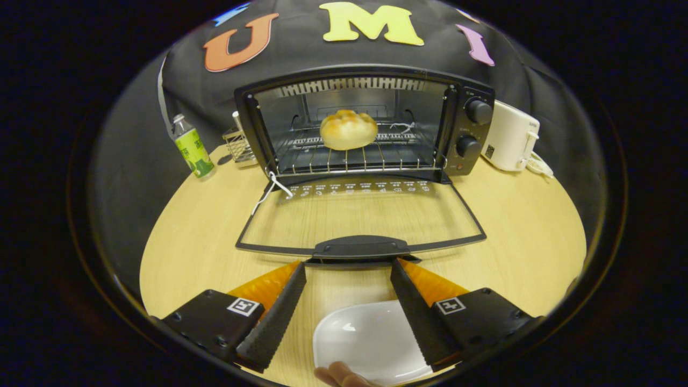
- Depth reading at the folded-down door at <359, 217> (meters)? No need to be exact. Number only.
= 0.22
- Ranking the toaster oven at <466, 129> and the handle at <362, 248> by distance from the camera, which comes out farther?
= toaster oven
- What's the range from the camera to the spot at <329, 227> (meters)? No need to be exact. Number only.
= 0.22
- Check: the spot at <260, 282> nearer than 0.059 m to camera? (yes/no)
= No
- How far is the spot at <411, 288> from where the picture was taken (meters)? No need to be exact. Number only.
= 0.09
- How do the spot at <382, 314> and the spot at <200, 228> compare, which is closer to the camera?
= spot at <382, 314>
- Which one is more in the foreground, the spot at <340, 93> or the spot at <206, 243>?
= spot at <206, 243>
